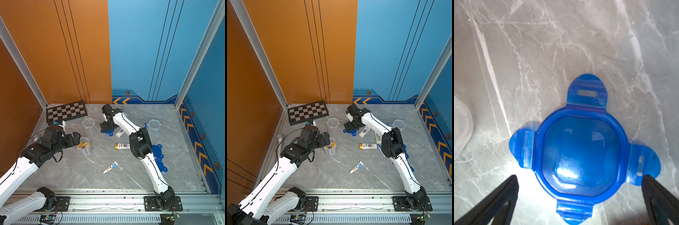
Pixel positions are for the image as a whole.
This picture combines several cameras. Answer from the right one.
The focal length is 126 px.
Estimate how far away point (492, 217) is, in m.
0.069
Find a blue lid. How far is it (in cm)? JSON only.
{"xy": [582, 154], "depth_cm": 11.3}
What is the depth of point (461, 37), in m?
0.111
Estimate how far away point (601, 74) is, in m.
0.110
